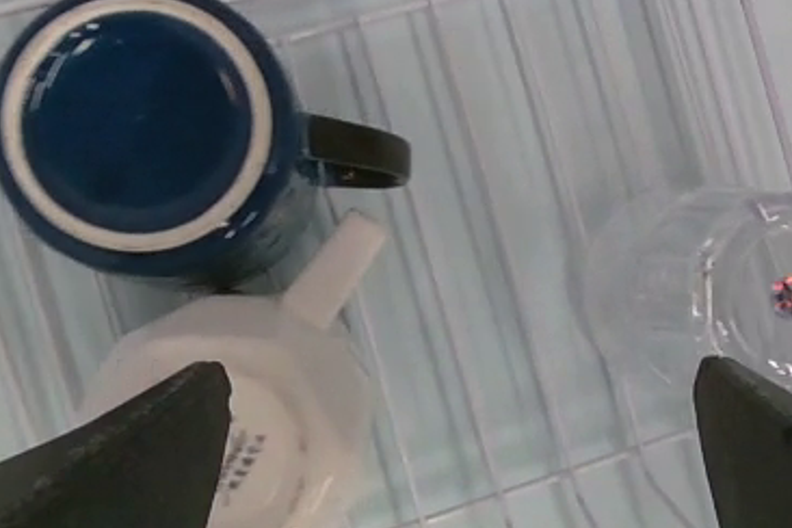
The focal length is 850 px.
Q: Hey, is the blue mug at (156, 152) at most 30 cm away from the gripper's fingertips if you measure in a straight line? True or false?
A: True.
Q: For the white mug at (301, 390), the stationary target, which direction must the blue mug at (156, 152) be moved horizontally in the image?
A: Right.
